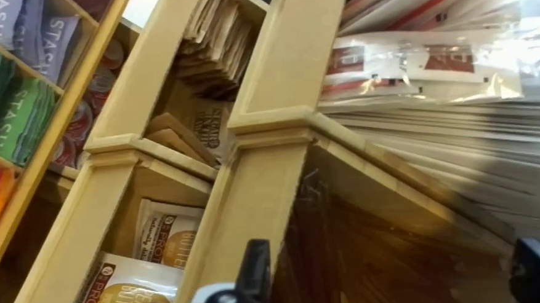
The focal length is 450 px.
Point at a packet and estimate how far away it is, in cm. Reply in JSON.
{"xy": [167, 225], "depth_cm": 31.9}
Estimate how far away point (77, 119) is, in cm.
37.1
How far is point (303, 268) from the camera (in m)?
0.22
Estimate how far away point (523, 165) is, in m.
0.24
